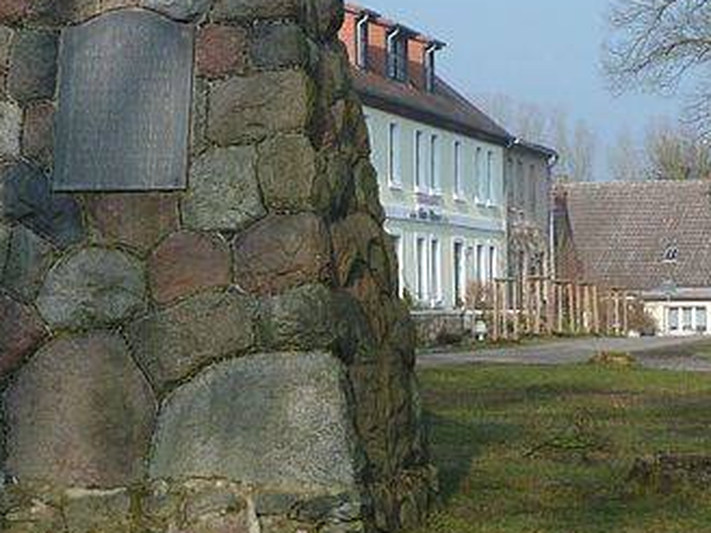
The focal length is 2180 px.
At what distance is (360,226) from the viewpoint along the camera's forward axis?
31.3 feet

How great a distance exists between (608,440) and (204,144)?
5578 mm

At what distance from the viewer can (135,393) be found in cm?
902

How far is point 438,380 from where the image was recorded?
25.2m

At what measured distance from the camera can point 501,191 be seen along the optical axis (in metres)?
71.8

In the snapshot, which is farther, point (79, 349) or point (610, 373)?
point (610, 373)

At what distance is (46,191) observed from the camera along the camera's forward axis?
9187mm

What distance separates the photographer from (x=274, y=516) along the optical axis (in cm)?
882

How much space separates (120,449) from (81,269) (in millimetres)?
770

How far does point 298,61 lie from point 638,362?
24434 millimetres

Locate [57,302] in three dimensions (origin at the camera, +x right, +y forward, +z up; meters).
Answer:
(-1.25, 9.13, -0.15)

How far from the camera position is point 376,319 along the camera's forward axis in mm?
9571

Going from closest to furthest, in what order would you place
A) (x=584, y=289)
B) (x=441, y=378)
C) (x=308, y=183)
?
(x=308, y=183) < (x=441, y=378) < (x=584, y=289)

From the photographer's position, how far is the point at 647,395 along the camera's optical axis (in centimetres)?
2100

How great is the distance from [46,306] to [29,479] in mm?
721

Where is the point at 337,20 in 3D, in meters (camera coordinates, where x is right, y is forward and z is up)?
(-0.08, 9.73, 1.10)

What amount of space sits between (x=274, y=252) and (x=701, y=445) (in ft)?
18.7

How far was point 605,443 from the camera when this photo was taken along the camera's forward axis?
44.9 ft

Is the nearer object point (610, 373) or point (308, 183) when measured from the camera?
point (308, 183)

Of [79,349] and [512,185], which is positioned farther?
[512,185]

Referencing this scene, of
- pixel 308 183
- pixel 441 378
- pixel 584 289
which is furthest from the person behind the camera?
pixel 584 289

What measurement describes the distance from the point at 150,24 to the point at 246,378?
1557 millimetres

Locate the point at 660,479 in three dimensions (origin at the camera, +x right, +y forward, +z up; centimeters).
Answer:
(149, 1074, -104)
